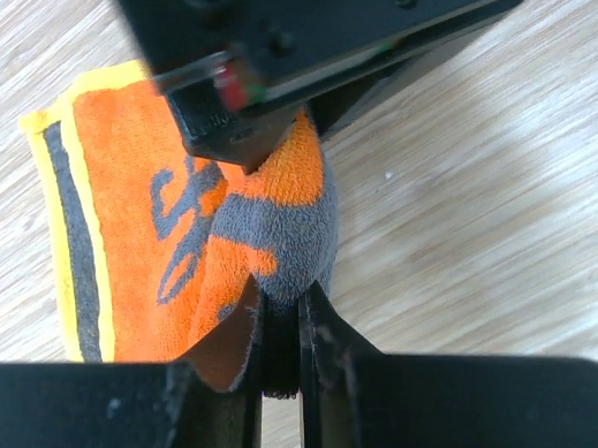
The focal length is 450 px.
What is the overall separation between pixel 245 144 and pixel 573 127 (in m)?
0.12

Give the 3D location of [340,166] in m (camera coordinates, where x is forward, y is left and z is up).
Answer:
(0.173, -0.016, 0.022)

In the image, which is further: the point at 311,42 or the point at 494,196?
the point at 494,196

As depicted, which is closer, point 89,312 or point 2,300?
point 89,312

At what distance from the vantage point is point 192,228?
6.51 inches

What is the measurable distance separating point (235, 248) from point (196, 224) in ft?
0.13

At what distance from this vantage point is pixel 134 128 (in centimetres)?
18.3

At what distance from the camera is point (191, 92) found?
0.08 m

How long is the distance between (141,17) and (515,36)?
0.474 feet

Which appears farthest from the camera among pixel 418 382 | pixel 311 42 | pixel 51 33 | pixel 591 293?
pixel 51 33

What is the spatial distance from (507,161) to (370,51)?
4.29 inches

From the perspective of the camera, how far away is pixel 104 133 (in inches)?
7.33

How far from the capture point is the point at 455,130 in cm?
16.2

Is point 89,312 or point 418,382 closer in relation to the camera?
point 418,382

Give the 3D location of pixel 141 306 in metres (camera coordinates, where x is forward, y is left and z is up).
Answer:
(0.175, 0.062, -0.032)

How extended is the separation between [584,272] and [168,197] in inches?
5.91

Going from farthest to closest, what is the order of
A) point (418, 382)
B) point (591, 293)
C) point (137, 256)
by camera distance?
point (137, 256), point (591, 293), point (418, 382)

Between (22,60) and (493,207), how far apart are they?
0.22m

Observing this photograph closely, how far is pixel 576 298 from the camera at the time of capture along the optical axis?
15.1 cm

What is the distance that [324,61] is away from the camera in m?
0.06

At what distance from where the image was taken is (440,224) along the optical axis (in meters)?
0.16

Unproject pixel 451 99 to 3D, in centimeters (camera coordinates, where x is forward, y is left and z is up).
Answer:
(16.3, -5.5, 4.5)

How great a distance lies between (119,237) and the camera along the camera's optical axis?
18.1 centimetres
